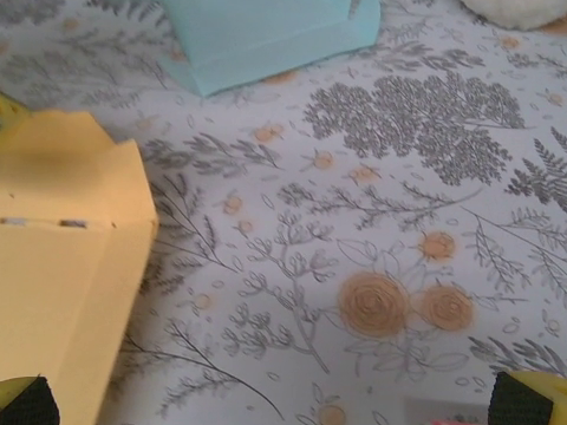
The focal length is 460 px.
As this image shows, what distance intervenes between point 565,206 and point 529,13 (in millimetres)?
160

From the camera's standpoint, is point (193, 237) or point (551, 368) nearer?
point (551, 368)

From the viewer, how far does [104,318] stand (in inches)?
9.46

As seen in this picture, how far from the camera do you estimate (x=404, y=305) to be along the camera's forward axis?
0.855 ft

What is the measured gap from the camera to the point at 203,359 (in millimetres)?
245

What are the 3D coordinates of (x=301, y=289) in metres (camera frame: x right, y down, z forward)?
(0.010, 0.045, 0.266)

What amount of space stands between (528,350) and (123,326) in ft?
0.693

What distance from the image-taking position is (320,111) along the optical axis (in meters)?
0.342

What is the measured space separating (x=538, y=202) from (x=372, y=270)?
11.9cm

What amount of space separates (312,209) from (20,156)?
188 millimetres

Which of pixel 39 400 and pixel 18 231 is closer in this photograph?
pixel 39 400

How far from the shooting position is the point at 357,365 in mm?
243

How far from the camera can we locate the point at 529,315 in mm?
256

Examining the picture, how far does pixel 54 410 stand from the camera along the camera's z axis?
0.305 feet

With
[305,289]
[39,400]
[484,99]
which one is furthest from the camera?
[484,99]

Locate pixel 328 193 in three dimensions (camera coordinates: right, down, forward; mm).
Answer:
(29, -13, 302)

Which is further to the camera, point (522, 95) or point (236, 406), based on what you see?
point (522, 95)

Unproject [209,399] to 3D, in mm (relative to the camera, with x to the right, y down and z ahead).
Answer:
(-38, 97, 234)

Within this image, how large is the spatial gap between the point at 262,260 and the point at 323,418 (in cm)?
9.4

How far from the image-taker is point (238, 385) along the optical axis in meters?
0.238

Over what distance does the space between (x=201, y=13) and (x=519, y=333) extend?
35.0cm

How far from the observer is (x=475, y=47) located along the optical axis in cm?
37.6

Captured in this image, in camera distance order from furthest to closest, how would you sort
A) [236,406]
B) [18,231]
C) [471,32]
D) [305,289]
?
[471,32] > [18,231] > [305,289] > [236,406]
